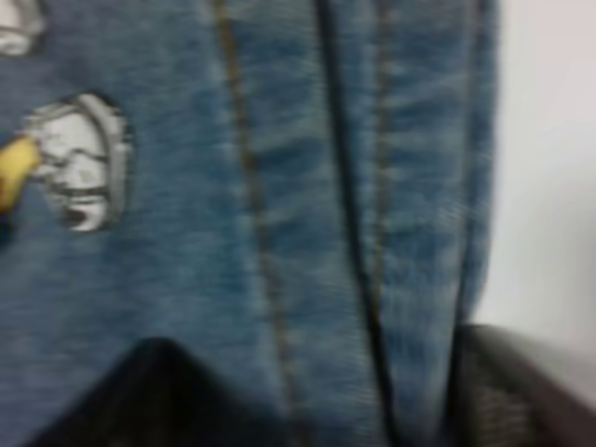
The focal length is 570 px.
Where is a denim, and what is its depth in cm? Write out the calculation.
Pixel: (226, 260)
Opposite edges: (16, 223), (486, 223)
Size in the image = 486 − 16 = 470 px
True size ≈ 9.1 cm
Depth = focal length × true size ÷ size in the image = 570 × 9.1 ÷ 470 = 11.0 cm
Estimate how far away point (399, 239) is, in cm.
10.9
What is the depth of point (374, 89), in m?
0.104
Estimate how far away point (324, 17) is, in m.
0.100
